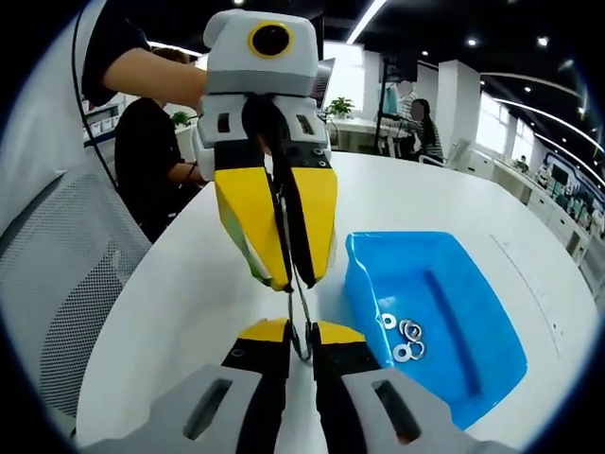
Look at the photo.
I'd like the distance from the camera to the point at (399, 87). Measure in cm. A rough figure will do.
129 cm

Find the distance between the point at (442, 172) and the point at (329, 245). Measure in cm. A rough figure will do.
73 cm

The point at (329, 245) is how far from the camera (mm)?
71 mm

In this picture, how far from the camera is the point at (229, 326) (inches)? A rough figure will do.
6 in

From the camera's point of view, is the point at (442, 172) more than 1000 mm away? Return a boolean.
false

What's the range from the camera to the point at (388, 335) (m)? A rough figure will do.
0.14 m

